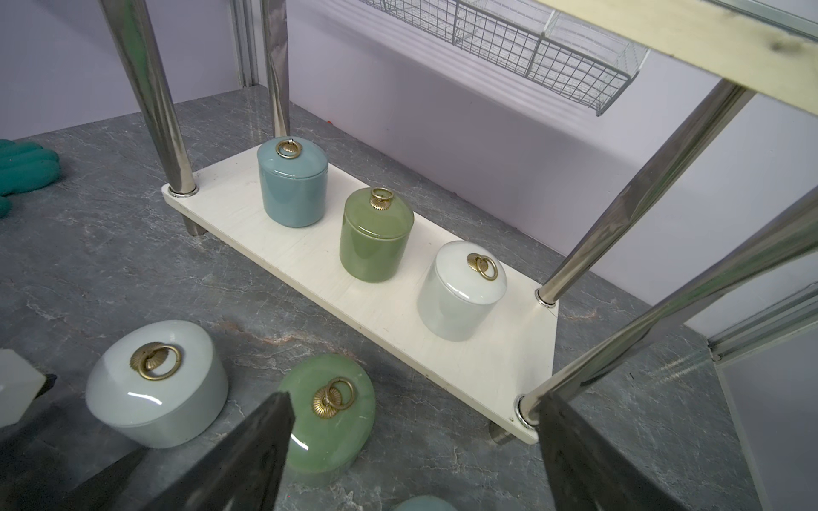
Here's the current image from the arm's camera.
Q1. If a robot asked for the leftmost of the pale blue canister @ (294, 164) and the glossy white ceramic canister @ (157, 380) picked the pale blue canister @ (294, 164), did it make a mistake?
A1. yes

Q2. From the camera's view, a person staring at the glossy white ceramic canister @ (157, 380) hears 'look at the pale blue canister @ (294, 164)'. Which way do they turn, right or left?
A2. right

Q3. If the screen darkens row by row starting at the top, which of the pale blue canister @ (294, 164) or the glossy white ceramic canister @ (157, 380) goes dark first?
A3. the pale blue canister

